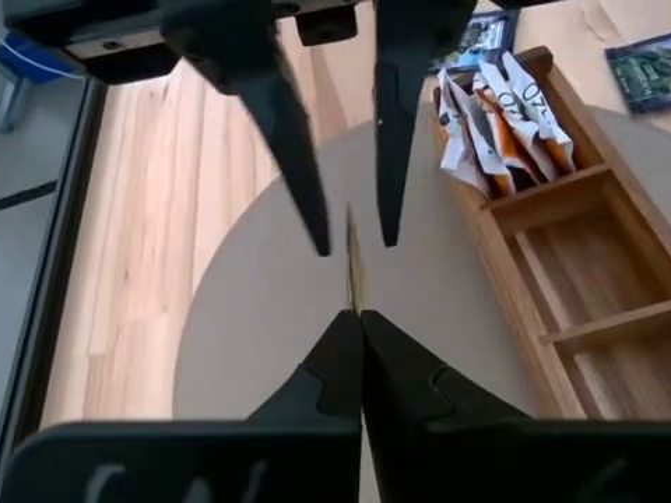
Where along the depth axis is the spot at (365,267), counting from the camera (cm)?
30.6 centimeters
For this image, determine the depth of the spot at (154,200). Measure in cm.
40.1 centimeters
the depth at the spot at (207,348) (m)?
0.313 meters
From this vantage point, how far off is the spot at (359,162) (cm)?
34.9 centimeters
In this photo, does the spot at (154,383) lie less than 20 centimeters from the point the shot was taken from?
nope
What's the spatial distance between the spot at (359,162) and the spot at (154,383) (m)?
0.221 meters
